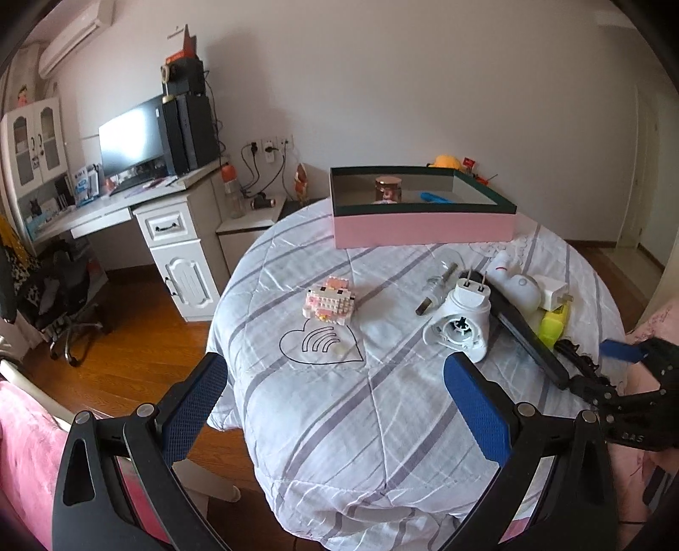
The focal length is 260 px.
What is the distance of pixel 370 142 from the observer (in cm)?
125.4

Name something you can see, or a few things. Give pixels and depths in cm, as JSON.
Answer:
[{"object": "candle jar", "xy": [387, 190], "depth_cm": 40.4}, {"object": "striped white quilt", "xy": [339, 424], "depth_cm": 15.4}, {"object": "monitor", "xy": [131, 143], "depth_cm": 98.4}]

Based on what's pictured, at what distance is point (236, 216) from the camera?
46.89 inches

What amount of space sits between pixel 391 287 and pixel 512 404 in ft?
0.679

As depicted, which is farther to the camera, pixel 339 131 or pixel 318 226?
pixel 339 131

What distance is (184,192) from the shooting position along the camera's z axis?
869 millimetres

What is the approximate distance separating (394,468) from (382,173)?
50.7cm

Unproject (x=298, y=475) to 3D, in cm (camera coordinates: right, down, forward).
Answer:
(-2.5, 14.2, 14.8)

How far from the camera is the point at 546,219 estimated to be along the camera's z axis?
150.8cm

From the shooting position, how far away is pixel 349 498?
129mm

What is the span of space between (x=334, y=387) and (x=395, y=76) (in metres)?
1.458

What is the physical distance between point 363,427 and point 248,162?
142.7 cm

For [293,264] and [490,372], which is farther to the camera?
[293,264]

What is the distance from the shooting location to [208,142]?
3.470ft

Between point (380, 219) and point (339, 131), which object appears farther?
point (339, 131)

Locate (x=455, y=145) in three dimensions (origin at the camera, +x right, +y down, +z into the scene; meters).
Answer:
(0.706, -0.772, 1.248)

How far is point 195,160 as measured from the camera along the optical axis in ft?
3.148

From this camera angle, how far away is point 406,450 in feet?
0.437
